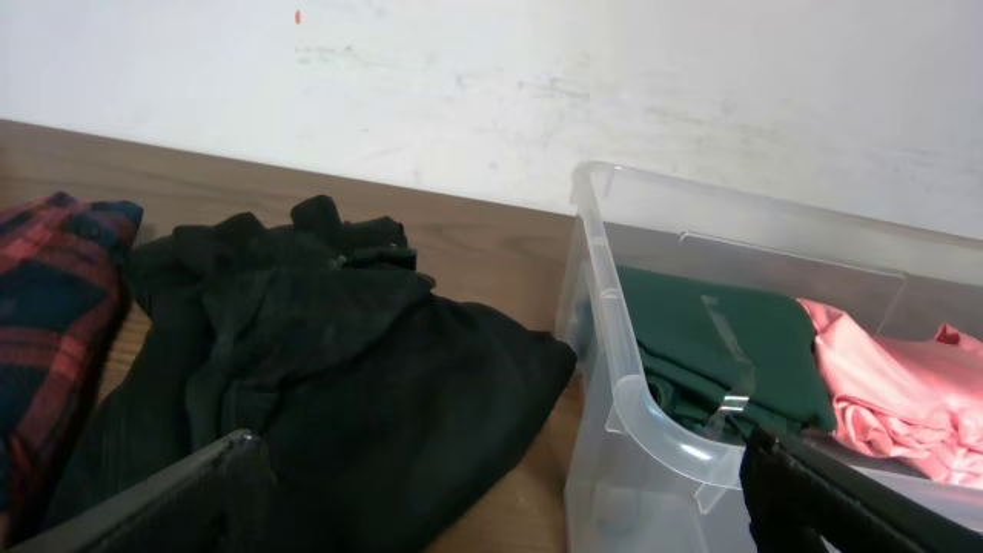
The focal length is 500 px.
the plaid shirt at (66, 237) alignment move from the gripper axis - 28 centimetres left / 5 centimetres down
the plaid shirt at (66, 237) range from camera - 32 centimetres
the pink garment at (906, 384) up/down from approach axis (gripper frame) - 14 centimetres down
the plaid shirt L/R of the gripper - left
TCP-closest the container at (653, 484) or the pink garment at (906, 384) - the container
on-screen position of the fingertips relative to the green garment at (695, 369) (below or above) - below
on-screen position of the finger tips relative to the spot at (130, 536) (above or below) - above
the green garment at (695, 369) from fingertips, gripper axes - 12 centimetres right / 11 centimetres down / 17 centimetres forward
